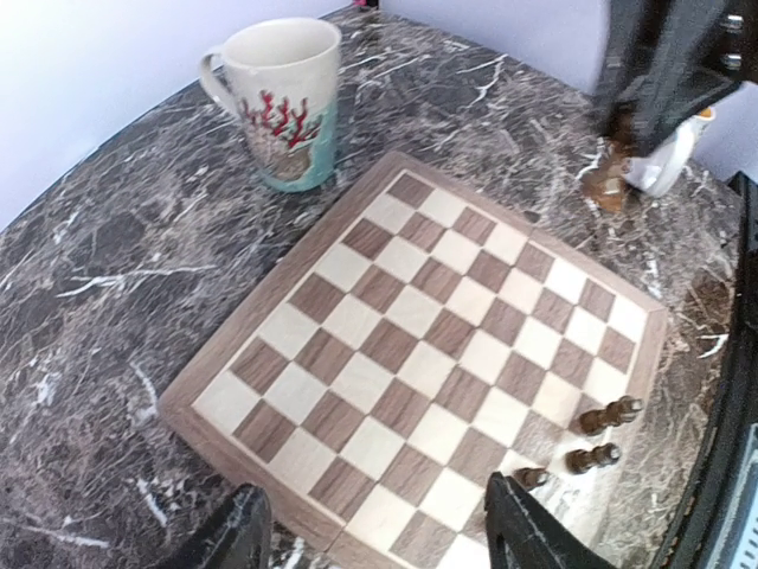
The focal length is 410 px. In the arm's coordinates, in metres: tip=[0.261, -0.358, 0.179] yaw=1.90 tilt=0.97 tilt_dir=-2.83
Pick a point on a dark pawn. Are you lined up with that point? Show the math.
Dark pawn: pixel (580, 461)
Where the gripper would land if lowered straight down: (370, 507)
Gap right in the picture ≈ 0.128 m
Gap up in the picture ≈ 0.015 m
Picture right, in the arm's axes = (cos(yaw), sin(yaw)) = (cos(1.90), sin(1.90)) = (-0.323, 0.946)
Picture up, in the arm's axes = (-sin(yaw), cos(yaw)) = (-0.946, -0.323)
Move = gap right × picture right + gap up × picture up = 0.128 × (-0.323, 0.946) + 0.015 × (-0.946, -0.323) = (-0.056, 0.116) m
Goal = tip + move = (0.261, -0.358) + (-0.056, 0.116) = (0.205, -0.242) m
Distance to move = √((-0.056)² + 0.116²) = 0.129 m
Lined up (within 0.02 m)? 0.129 ≥ 0.02, so no
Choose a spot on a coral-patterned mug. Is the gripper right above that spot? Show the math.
Coral-patterned mug: pixel (293, 82)
Where the gripper would land if lowered straight down: (370, 507)
Gap right in the picture ≈ -0.054 m
Gap up in the picture ≈ 0.256 m
Picture right, in the arm's axes = (cos(yaw), sin(yaw)) = (cos(1.90), sin(1.90)) = (-0.323, 0.946)
Picture up, in the arm's axes = (-sin(yaw), cos(yaw)) = (-0.946, -0.323)
Move = gap right × picture right + gap up × picture up = -0.054 × (-0.323, 0.946) + 0.256 × (-0.946, -0.323) = (-0.225, -0.134) m
Goal = tip + move = (0.261, -0.358) + (-0.225, -0.134) = (0.036, -0.492) m
Distance to move = √((-0.225)² + (-0.134)²) = 0.262 m
Lined up (within 0.02 m)? 0.262 ≥ 0.02, so no
